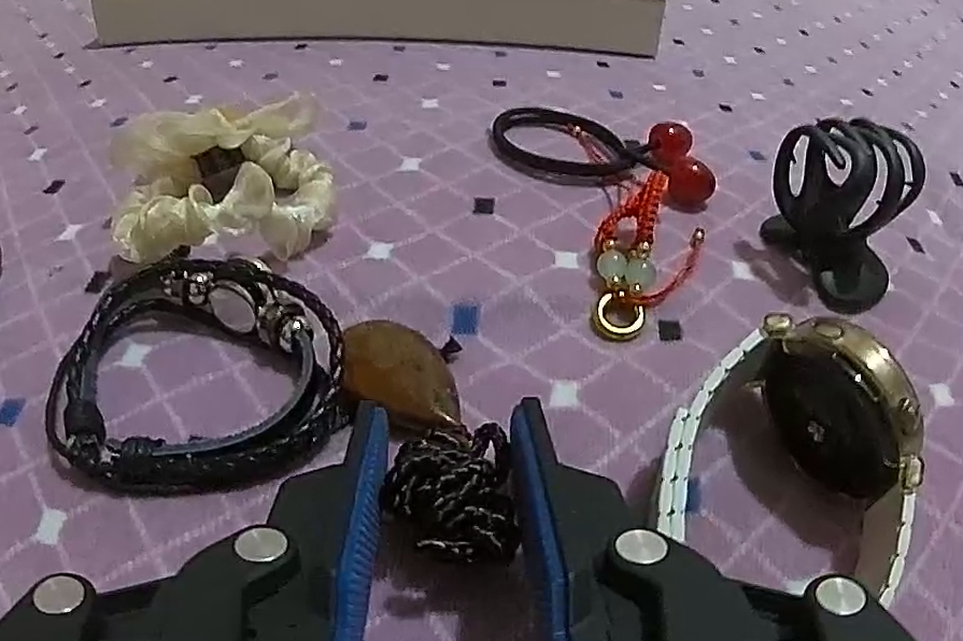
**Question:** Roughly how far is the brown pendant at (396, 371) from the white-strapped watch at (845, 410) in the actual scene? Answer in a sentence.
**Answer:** The distance from the brown pendant at (396, 371) to the white-strapped watch at (845, 410) is 9.5 cm.

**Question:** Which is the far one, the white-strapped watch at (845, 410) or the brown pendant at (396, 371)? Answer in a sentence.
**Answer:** Of the white-strapped watch at (845, 410) and the brown pendant at (396, 371), the one with the larger depth is the brown pendant.

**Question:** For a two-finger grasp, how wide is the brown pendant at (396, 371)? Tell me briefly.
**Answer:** Width-wise, the brown pendant at (396, 371) comes in at 2.4 cm.

